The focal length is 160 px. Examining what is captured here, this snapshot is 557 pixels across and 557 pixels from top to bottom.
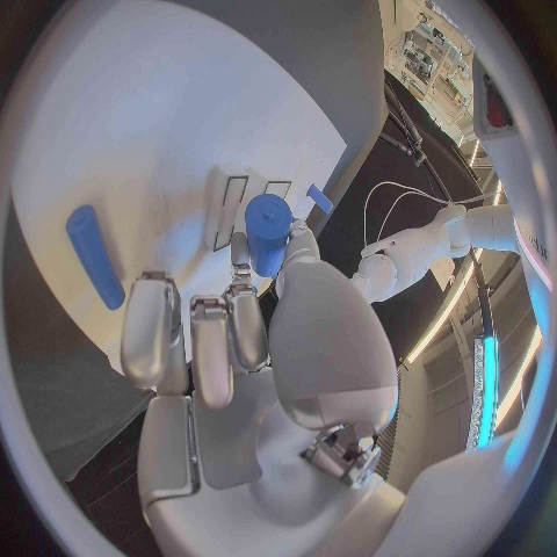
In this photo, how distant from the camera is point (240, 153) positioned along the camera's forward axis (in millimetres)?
93

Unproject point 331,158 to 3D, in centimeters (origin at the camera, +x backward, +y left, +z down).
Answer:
(-22.5, -9.8, -16.1)

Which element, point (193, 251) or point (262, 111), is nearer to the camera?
point (262, 111)

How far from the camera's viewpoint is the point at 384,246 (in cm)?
29.3

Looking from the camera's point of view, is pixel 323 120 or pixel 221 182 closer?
pixel 221 182

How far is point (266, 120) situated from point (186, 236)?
0.087 metres

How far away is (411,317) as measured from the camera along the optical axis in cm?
83.5

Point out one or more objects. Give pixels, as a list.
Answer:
- blue bar (93, 257)

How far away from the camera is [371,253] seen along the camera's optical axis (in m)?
0.307

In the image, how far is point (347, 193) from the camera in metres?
0.632

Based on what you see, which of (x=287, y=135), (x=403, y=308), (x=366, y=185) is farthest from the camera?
(x=403, y=308)

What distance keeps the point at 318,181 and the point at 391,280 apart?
0.211 m

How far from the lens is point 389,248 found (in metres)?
0.285

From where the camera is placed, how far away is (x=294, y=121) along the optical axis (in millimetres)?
107

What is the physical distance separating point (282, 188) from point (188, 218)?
8.2 cm

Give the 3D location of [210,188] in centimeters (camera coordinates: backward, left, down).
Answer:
(-9.3, 4.2, -4.8)

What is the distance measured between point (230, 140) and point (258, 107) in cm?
2.5

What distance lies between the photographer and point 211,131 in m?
0.067
